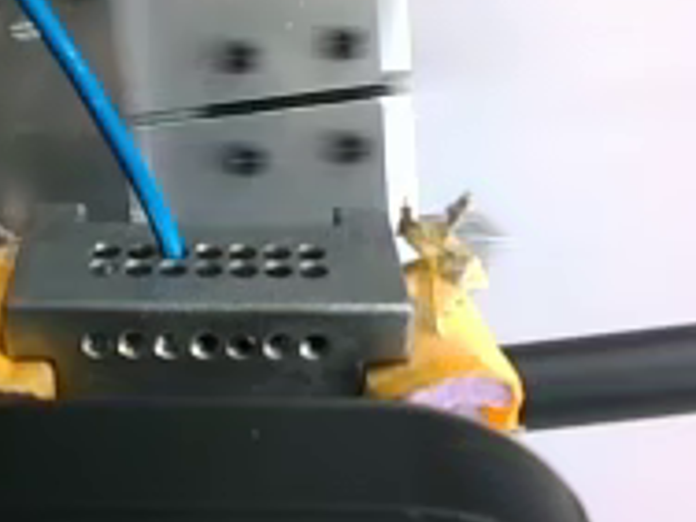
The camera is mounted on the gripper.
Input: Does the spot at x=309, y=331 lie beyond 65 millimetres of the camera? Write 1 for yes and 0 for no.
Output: 1
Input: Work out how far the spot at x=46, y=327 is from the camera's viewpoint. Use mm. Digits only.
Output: 117
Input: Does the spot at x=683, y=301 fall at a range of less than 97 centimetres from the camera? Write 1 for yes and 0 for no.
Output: 1
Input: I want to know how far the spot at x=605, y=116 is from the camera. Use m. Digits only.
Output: 0.383
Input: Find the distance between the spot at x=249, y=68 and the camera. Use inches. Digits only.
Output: 13.3
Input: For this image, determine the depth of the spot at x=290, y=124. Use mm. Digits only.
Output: 343
